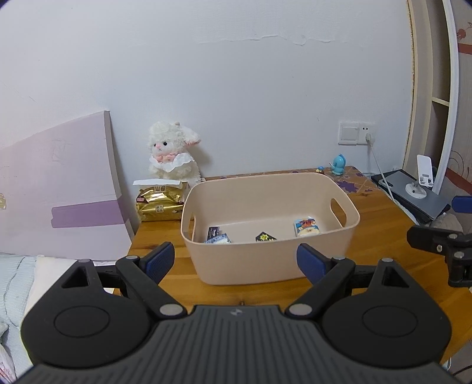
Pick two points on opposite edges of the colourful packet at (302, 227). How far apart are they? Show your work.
Physical size ~ 5.0 cm
Edges: (294, 229), (317, 224)
Size in the image = sqrt((317 - 294)**2 + (229 - 224)**2) = 24 px
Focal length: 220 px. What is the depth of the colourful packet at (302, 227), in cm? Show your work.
Distance = focal length * physical size / size in the image = 220 * 5.0 / 24 = 45.8 cm
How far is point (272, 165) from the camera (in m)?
0.77
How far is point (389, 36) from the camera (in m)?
0.53
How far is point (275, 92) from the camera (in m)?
0.64
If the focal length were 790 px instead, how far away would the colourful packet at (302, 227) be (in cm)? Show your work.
Distance = focal length * physical size / size in the image = 790 * 5.0 / 24 = 164.6 cm
